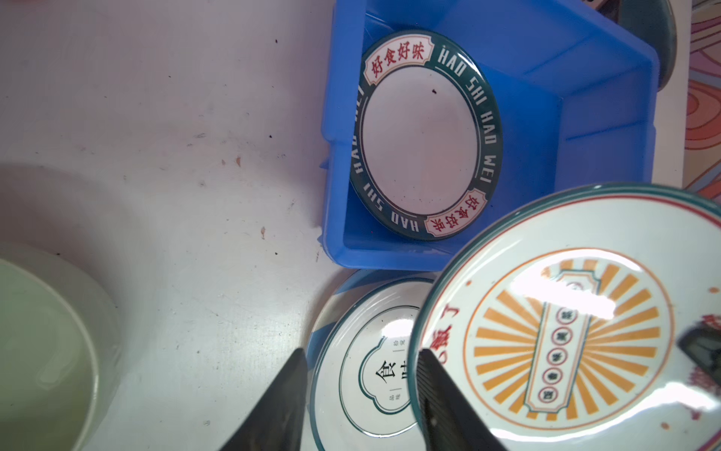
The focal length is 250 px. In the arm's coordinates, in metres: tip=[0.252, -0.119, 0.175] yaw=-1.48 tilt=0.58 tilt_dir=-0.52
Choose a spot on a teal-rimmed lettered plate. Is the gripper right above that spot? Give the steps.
Teal-rimmed lettered plate: pixel (426, 158)
Where the gripper would land: (300, 277)
Offset right in the image ≈ 0.135 m
Offset up in the image ≈ 0.116 m
Image right, in the arm's axes = (cos(yaw), sin(yaw)) = (cos(-1.48), sin(-1.48)) = (0.091, -0.996)
Image up, in the arm's axes = (-sin(yaw), cos(yaw)) = (0.996, 0.091)
Move = offset right · image right + offset up · image up = 0.135 · (0.091, -0.996) + 0.116 · (0.996, 0.091) = (0.128, -0.124) m
Target = tip + move = (0.252, -0.119) + (0.128, -0.124) = (0.380, -0.243) m
Length of the move = √(0.128² + (-0.124)²) = 0.178 m
Lined up (within 0.02 m)? 0.178 ≥ 0.02, so no
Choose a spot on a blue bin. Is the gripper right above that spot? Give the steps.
Blue bin: pixel (572, 72)
Where the gripper would land: (300, 277)
Offset right in the image ≈ 0.320 m
Offset up in the image ≈ 0.222 m
Image right, in the arm's axes = (cos(yaw), sin(yaw)) = (cos(-1.48), sin(-1.48)) = (0.091, -0.996)
Image up, in the arm's axes = (-sin(yaw), cos(yaw)) = (0.996, 0.091)
Move = offset right · image right + offset up · image up = 0.320 · (0.091, -0.996) + 0.222 · (0.996, 0.091) = (0.250, -0.299) m
Target = tip + move = (0.252, -0.119) + (0.250, -0.299) = (0.502, -0.418) m
Length of the move = √(0.250² + (-0.299)²) = 0.390 m
Lined up (within 0.02 m)? 0.390 ≥ 0.02, so no
